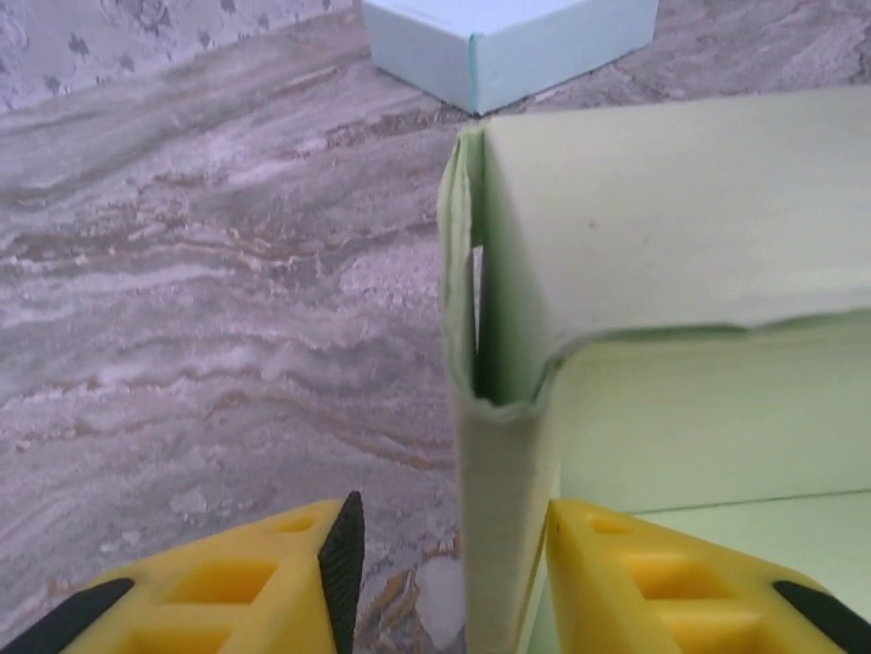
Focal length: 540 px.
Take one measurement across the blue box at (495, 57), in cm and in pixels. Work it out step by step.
Real size ≈ 15.5 cm
Edges: (372, 57), (618, 57)
Apparent size = 618 − 372 = 246 px
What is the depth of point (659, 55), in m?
0.335
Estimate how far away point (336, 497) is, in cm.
14.4
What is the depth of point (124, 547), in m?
0.138
